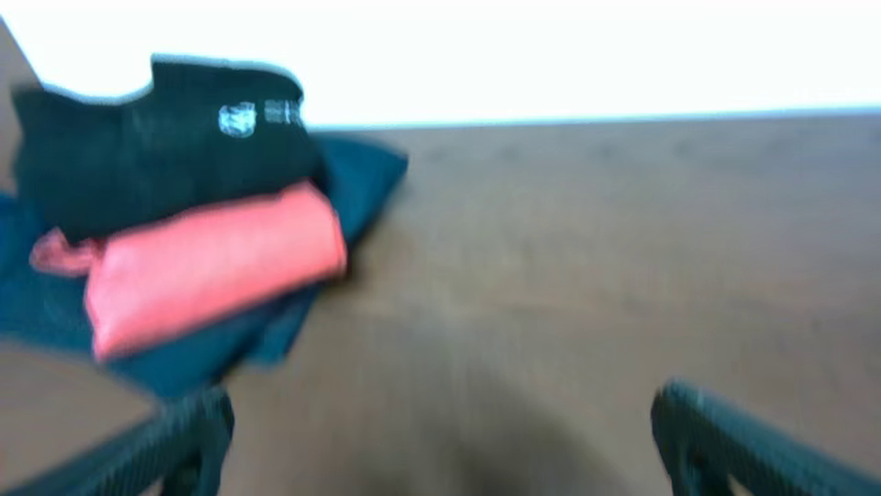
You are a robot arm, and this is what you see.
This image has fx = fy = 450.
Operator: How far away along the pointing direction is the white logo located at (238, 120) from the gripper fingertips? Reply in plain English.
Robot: Along where the gripper points, the separation between its tips and the white logo located at (238, 120) is 9.2 inches.
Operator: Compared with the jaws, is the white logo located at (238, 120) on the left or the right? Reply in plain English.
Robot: To center on the white logo located at (238, 120), the arm must translate left.
